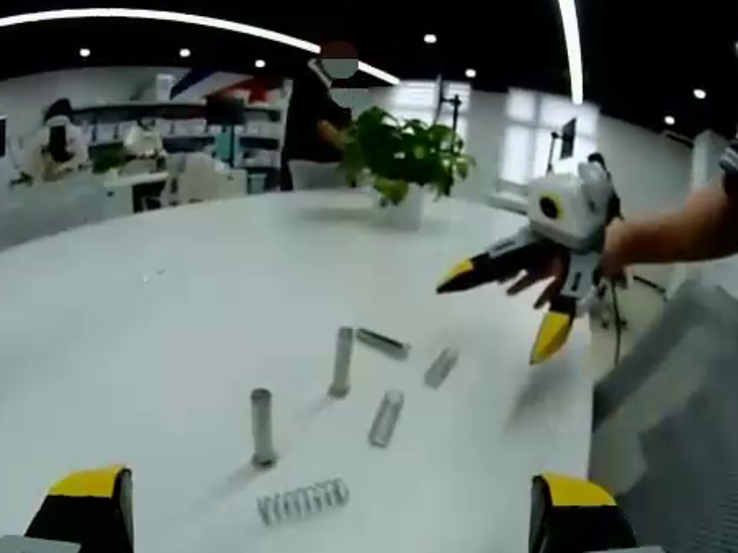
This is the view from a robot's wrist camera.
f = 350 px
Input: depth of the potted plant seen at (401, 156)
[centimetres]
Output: Roughly 88.3 cm
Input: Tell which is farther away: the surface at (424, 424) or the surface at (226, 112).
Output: The surface at (226, 112)
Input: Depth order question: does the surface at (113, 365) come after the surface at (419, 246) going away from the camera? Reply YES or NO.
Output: NO
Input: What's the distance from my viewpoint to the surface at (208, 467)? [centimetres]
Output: Roughly 18.0 cm
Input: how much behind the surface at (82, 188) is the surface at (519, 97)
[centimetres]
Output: Roughly 305.0 cm
